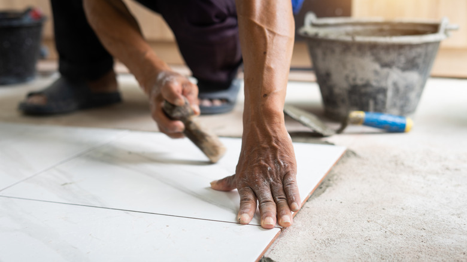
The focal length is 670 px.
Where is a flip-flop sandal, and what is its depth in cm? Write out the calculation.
Position in the image: (67, 98)
Edge pixels: (20, 103), (119, 94)
Span in the image = √((119 − 20)² + (103 − 94)²) = 99 px
Real span ≈ 23.4 cm
Distance from the camera = focal length × real span / span in the image = 670 × 23.4 / 99 = 158.4 cm
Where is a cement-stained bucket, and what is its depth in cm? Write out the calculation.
Position in the image: (372, 62)
Edge pixels: (314, 64), (433, 58)
Span in the image = √((433 − 314)² + (64 − 58)²) = 119 px
Real span ≈ 25.5 cm
Distance from the camera = focal length × real span / span in the image = 670 × 25.5 / 119 = 143.6 cm
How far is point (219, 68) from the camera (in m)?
1.52
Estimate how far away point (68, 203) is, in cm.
108.2
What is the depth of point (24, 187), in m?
1.14
